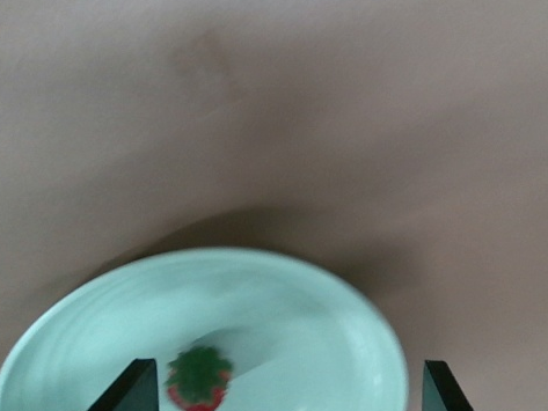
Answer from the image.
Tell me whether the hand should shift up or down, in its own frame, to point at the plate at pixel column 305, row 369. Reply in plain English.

In the tool frame, the vertical direction toward the plate at pixel column 305, row 369 is down.

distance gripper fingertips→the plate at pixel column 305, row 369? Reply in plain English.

The distance from the fingertips to the plate at pixel column 305, row 369 is 8.8 centimeters.

